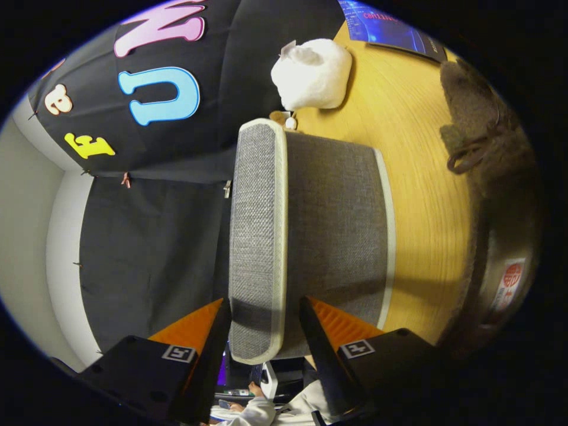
Identify whichever of point 260,112 and point 135,223 lies farther from the camera. Reply in plain English.
The farther one is point 135,223.
Range to point 177,184 in centimeters? Reply in plain English.
About 103.3 cm from the camera.
Checking: how far is point 375,244 from my camera right now in centimeters? Reply in plain English.
Roughly 19.1 cm.
From the camera's point of view, which is nearer: point 406,130 or point 235,96? Reply in plain English.
Point 406,130, it seems.
Is point 239,338 more than 24 cm from where the picture was taken?
No.
